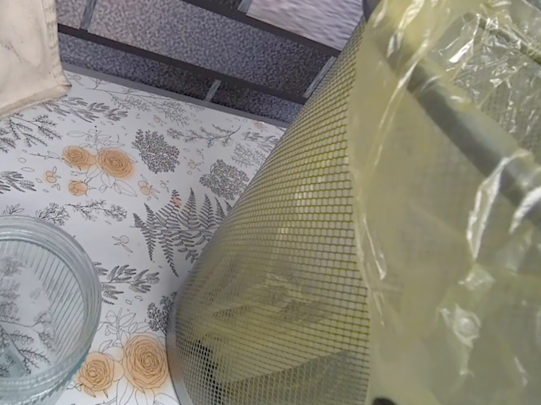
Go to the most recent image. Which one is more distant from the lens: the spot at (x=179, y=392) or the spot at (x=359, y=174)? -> spot at (x=179, y=392)
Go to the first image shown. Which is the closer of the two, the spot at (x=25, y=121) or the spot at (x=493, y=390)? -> spot at (x=493, y=390)
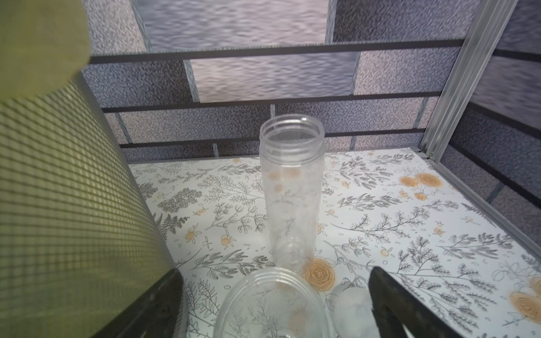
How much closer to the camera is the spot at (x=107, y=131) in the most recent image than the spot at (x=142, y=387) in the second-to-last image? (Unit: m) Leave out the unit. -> 0.195
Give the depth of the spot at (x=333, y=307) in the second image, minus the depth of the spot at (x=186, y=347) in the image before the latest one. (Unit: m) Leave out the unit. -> -0.106
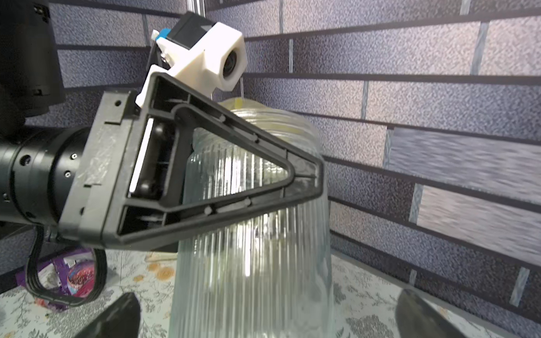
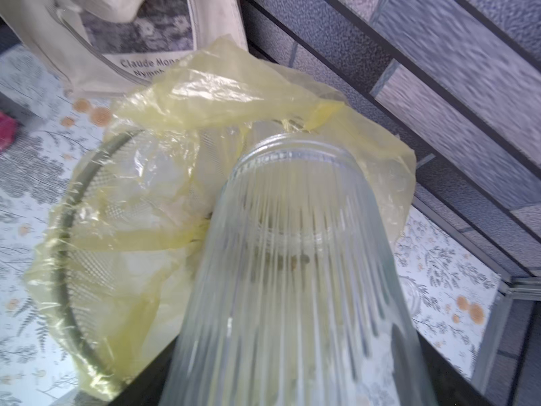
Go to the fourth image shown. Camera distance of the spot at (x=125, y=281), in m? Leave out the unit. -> 0.205
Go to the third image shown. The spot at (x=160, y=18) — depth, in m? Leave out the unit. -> 0.680
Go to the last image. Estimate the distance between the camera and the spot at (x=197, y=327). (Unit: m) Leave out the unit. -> 0.064
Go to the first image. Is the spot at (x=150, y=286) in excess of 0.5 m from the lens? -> No.
